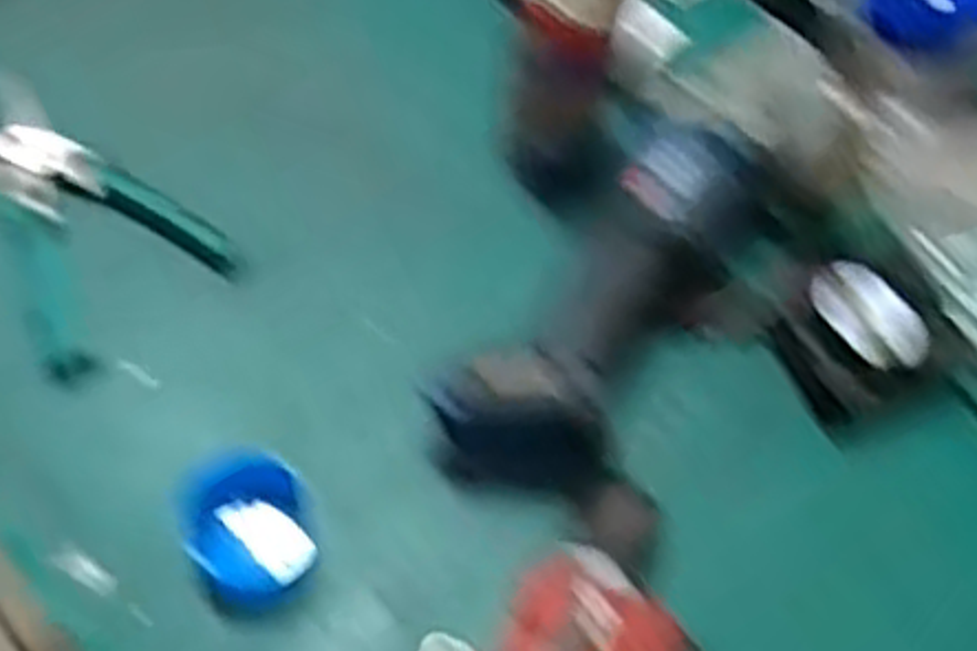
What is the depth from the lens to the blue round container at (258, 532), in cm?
68.0
